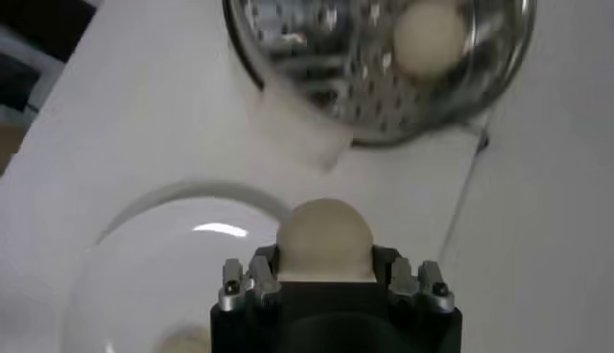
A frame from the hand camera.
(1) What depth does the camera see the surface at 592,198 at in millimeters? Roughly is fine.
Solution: 589 mm
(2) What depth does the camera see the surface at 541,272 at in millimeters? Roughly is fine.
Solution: 555 mm
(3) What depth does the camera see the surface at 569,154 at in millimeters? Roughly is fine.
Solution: 580 mm
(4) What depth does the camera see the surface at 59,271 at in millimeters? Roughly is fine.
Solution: 383 mm
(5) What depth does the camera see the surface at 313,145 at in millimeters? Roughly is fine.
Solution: 394 mm
